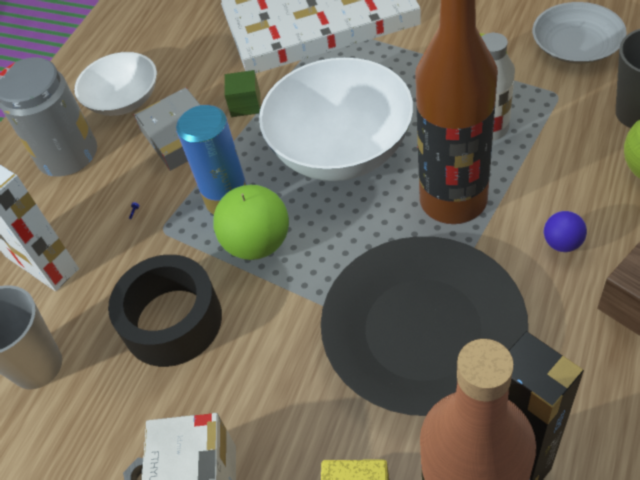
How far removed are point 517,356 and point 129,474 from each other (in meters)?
0.381

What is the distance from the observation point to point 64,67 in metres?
1.101

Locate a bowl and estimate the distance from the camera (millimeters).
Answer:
(116, 83), 1060 millimeters

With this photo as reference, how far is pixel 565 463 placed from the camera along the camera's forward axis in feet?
2.274

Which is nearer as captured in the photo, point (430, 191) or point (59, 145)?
point (430, 191)

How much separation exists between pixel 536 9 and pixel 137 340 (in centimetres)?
68.3

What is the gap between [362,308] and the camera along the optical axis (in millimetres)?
803

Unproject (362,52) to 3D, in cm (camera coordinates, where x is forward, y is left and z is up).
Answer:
(104.2, -5.6, 24.9)

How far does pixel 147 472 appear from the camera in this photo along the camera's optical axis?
2.143 feet

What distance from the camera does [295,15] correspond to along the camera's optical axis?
3.482ft

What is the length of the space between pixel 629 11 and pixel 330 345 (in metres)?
0.619

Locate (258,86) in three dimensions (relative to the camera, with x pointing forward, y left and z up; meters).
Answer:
(1.009, 0.079, 0.197)

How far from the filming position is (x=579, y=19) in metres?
1.015

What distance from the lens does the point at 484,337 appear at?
2.522ft

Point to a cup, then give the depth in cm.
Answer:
[32,348], 74.9 cm

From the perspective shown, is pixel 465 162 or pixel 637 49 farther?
pixel 637 49

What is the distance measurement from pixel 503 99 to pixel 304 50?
29.5cm

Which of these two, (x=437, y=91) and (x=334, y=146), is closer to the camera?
(x=437, y=91)

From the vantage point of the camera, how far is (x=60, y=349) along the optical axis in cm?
82.7
